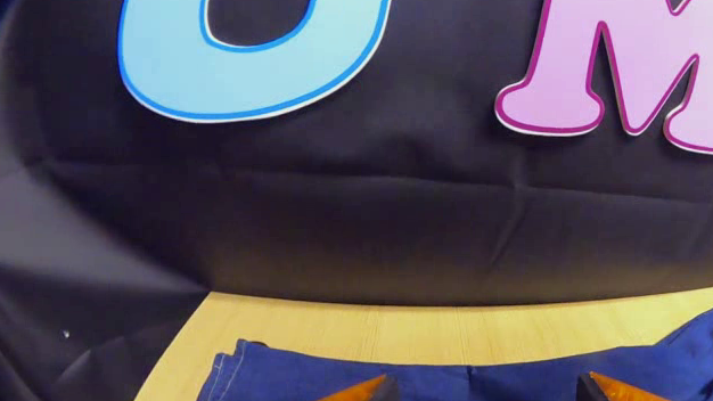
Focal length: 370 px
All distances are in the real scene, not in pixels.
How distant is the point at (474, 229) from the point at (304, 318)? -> Just about 31.9 cm.
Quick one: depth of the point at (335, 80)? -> Looks like 34.2 cm.
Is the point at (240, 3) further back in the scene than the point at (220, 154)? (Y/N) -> N
